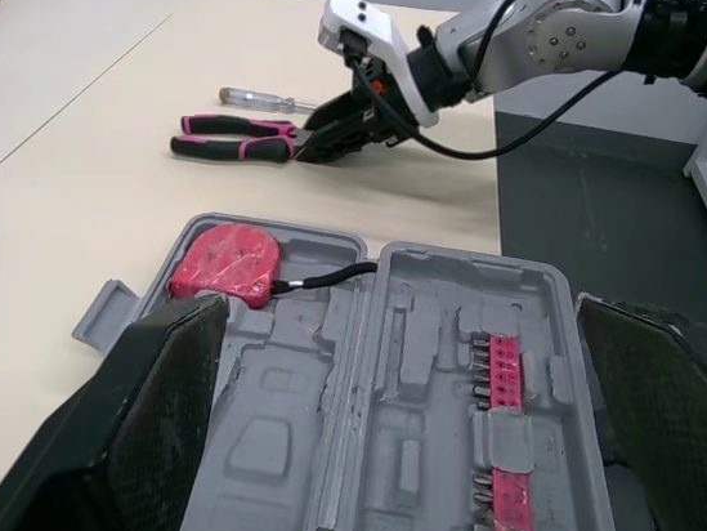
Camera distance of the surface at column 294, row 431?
25.5 centimeters
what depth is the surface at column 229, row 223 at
33.2 centimeters
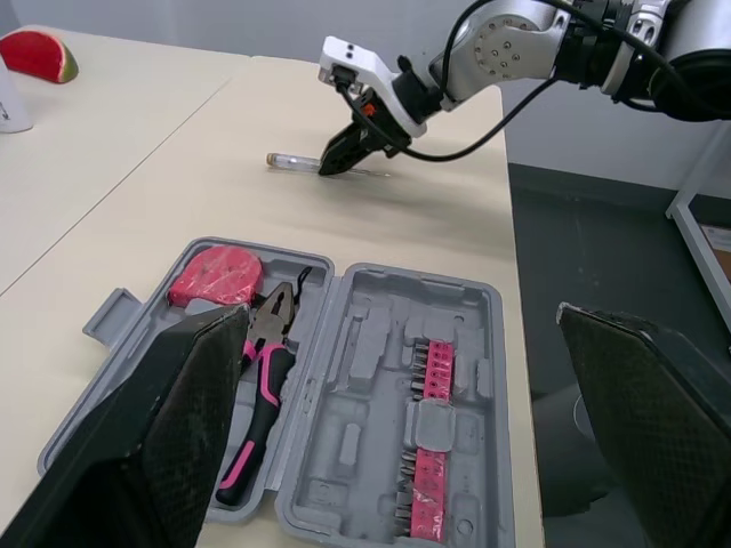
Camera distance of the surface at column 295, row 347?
30.3 centimeters
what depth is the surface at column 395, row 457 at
26.0 centimeters
